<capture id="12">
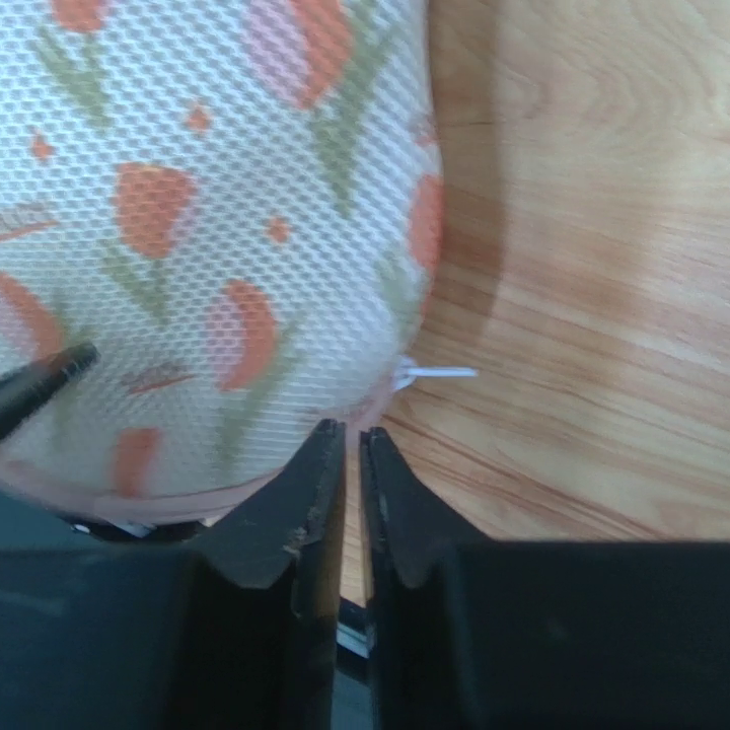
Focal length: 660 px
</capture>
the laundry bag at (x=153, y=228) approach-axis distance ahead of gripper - 1.6 inches
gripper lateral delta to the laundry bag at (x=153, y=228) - left by 1.8 inches
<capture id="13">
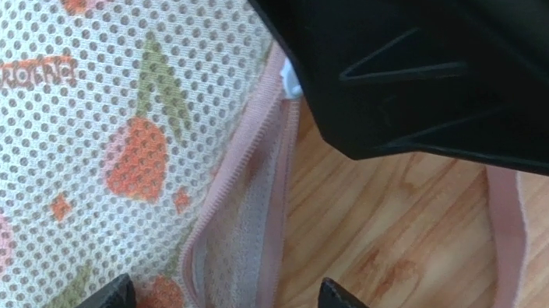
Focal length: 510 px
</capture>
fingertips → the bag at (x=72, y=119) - 2.5 inches
